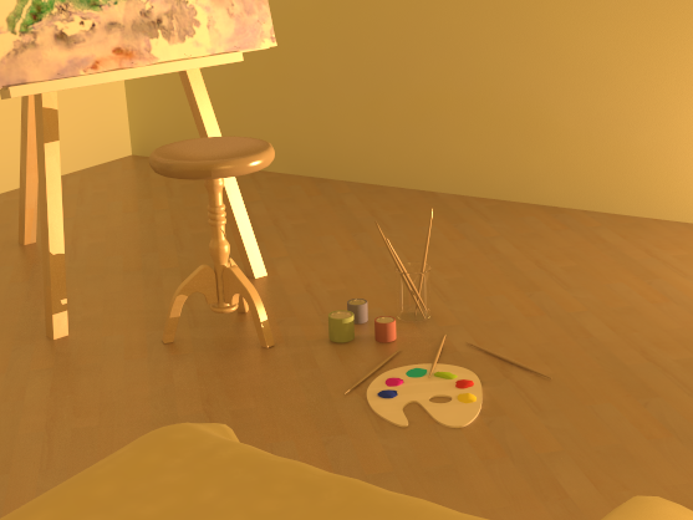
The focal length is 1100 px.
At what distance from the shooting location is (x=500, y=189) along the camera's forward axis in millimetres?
4488

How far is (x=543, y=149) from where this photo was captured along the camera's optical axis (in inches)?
171

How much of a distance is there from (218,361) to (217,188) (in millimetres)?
481

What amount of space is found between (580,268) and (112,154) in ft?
8.98

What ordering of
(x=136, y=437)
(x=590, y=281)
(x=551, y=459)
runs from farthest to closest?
(x=590, y=281) → (x=136, y=437) → (x=551, y=459)

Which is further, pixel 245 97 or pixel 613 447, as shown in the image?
pixel 245 97

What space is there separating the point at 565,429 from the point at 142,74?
1641mm

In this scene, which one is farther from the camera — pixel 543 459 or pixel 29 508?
pixel 543 459

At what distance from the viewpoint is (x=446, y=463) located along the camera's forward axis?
244 cm

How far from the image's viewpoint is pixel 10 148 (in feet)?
16.3

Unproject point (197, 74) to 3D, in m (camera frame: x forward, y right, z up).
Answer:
(3.51, -0.48, 0.59)

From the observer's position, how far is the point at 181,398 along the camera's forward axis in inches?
110

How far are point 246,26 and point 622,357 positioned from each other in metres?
1.58

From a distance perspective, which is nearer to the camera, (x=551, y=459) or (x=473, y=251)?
(x=551, y=459)

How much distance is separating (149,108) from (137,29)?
2176mm

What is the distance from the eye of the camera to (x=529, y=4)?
4202 mm

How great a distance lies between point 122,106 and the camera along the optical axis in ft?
18.1

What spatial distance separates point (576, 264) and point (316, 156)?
162 cm

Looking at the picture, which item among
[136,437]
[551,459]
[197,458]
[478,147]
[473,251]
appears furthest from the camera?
[478,147]

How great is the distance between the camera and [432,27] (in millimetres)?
4458

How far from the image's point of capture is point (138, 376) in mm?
2949

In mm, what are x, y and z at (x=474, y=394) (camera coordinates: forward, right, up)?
(2754, 318, -336)

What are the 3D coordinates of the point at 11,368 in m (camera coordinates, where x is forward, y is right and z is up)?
(3.03, -0.93, -0.30)
